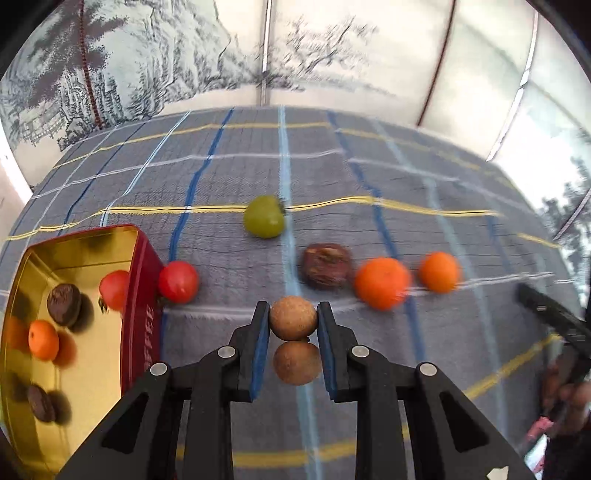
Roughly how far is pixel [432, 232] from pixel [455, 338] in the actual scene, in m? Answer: Roughly 0.129 metres in a straight line.
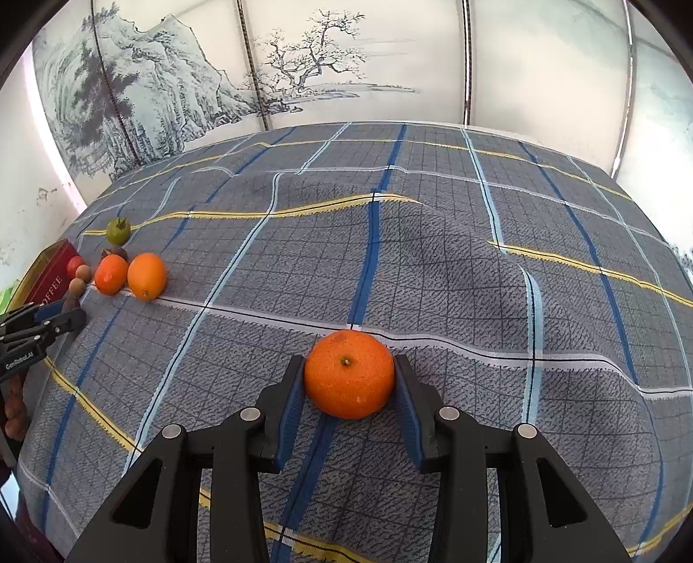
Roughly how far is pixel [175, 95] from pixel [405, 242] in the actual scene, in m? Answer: Roughly 0.792 metres in a straight line.
